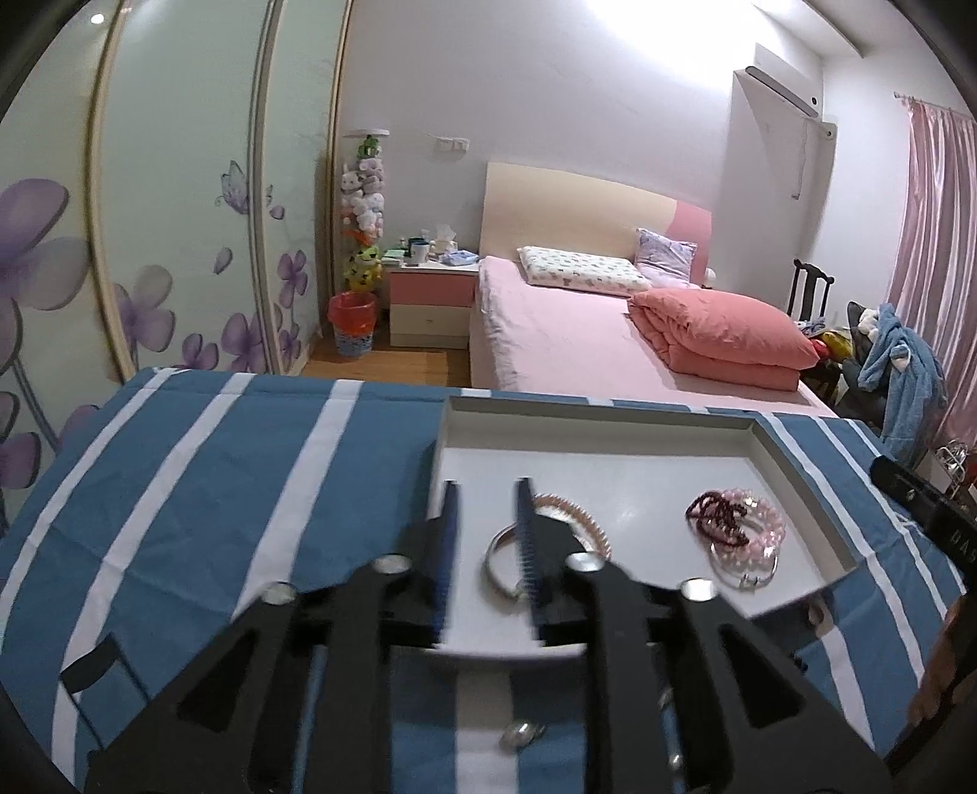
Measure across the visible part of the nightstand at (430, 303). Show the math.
Real span ≈ 46.0 cm
Opposite edges: (429, 347), (432, 261)
Span in the image = √((432 − 429)² + (347 − 261)²) = 86 px
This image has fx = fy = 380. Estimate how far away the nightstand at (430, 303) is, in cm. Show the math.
Distance = focal length × real span / span in the image = 380 × 46.0 / 86 = 203.3 cm
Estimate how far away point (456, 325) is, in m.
1.967
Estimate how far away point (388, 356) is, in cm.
193.0
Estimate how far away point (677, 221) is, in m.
1.961
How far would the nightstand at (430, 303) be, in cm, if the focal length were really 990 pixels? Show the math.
Distance = focal length × real span / span in the image = 990 × 46.0 / 86 = 529.5 cm
